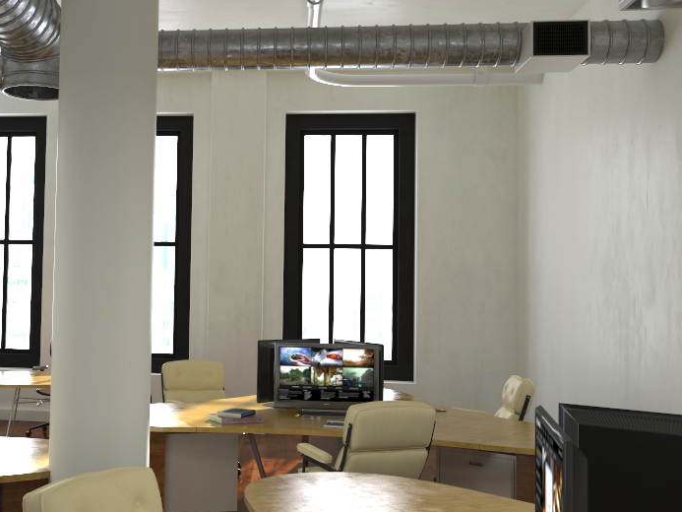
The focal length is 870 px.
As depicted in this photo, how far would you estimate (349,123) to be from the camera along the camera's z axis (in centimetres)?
1118

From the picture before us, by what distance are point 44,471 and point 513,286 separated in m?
7.66

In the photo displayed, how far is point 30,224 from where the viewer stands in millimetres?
16435

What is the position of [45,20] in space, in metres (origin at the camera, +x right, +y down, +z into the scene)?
(-1.96, -1.59, 5.61)

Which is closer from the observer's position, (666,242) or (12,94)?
(12,94)

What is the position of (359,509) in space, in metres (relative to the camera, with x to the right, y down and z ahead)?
(0.07, 1.09, 3.87)

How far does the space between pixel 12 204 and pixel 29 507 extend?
1473cm

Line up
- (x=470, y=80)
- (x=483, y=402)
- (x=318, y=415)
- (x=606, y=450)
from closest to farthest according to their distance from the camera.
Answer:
(x=606, y=450)
(x=318, y=415)
(x=470, y=80)
(x=483, y=402)

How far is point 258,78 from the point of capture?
10.7 meters

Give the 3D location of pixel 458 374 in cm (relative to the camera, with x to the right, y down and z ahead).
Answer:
(135, 142, 1093)

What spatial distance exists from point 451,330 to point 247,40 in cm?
526

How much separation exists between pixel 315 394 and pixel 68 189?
3206 mm

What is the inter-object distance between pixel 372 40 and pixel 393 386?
5.16 meters

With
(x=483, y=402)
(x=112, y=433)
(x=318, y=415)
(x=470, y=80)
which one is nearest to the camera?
(x=112, y=433)

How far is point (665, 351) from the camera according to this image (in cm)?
690

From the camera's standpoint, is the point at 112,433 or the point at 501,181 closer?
the point at 112,433

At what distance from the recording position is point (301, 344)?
6873mm

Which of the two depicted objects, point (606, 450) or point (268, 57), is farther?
point (268, 57)

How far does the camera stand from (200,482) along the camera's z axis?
6.27 meters

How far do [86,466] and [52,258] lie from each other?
7.05 metres

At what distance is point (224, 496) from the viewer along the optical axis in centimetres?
636

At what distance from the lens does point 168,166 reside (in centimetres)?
1756

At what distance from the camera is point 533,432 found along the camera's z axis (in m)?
6.50
